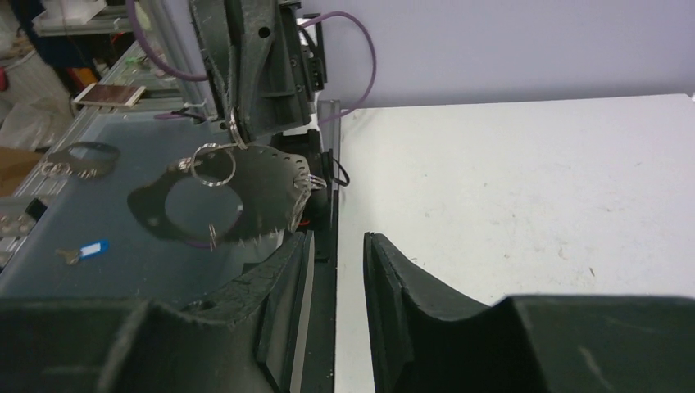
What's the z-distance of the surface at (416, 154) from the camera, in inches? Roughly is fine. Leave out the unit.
25
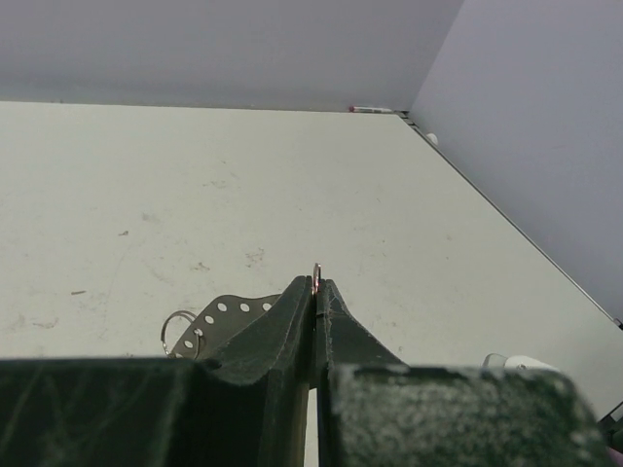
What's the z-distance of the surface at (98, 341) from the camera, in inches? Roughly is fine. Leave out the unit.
15
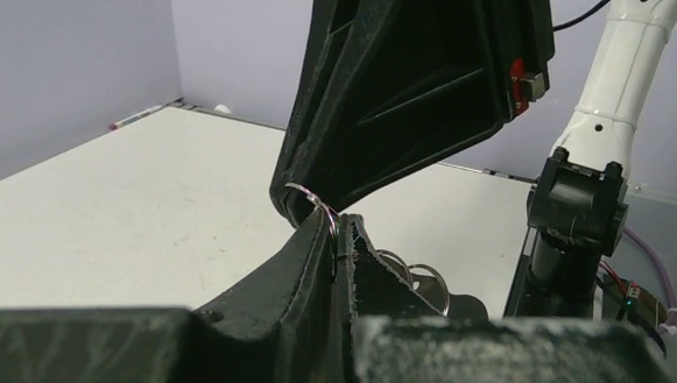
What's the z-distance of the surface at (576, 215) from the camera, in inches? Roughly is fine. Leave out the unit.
17
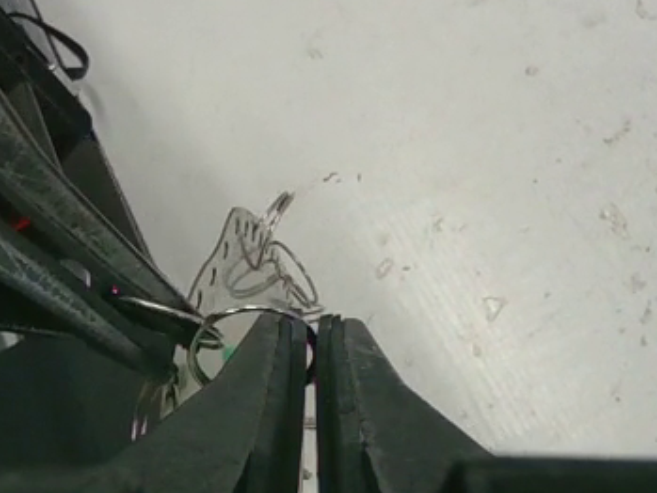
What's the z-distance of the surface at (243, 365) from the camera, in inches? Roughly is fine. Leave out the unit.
4
